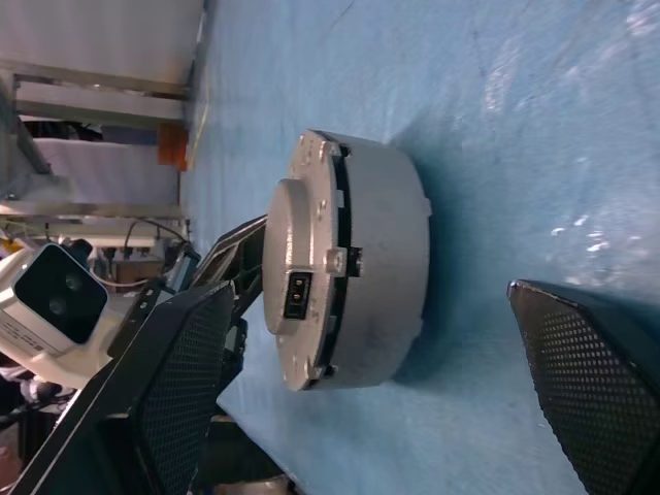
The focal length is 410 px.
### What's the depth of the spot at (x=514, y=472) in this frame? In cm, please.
That's 10.8 centimeters.

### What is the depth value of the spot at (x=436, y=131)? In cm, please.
I'd say 14.4 centimeters.

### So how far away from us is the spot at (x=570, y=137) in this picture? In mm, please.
Maybe 98 millimeters.

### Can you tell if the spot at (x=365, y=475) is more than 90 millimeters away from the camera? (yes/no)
Yes.

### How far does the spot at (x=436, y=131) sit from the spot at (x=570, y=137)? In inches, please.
Somewhere around 2.1 inches.

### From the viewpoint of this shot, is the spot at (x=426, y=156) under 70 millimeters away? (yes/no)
No.

